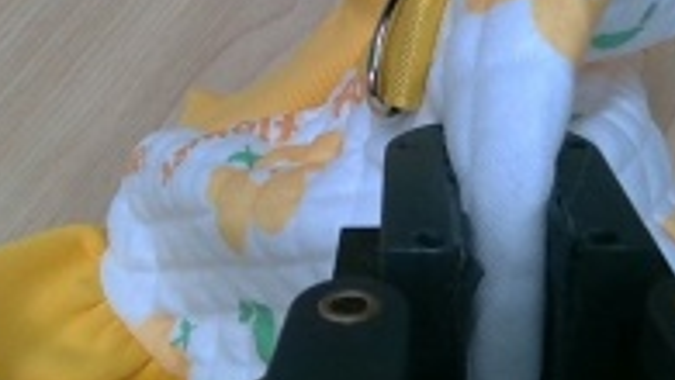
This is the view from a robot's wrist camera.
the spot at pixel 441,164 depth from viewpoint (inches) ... 4
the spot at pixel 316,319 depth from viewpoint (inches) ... 3
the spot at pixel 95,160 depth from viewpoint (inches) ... 9
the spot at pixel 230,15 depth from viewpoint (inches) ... 10
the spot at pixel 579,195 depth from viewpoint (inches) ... 3
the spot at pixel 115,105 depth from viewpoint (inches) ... 9
